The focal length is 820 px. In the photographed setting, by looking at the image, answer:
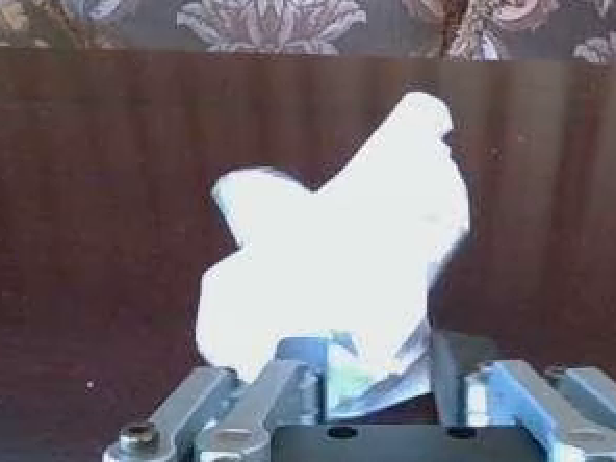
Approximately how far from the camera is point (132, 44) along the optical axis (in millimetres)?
1386

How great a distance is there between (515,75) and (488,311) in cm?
19.0

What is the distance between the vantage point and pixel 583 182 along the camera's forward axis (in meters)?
0.311

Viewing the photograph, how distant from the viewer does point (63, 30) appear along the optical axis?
140.9 cm

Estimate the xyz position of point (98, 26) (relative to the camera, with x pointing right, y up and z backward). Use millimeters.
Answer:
(-357, 353, -1391)

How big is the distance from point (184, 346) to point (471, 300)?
0.089 metres

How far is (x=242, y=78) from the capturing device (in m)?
0.422

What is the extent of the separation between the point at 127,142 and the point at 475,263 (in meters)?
0.173

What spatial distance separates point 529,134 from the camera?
348 mm

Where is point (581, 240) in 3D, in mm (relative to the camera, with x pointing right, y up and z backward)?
(95, -3, -279)

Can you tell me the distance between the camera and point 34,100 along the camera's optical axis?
1.348ft

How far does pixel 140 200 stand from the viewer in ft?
1.052

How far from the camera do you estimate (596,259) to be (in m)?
0.270

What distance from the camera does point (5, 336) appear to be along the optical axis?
257 mm

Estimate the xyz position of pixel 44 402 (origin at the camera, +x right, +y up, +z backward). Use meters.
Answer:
(-0.072, -0.047, -0.232)

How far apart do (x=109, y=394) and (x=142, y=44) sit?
1.227 meters
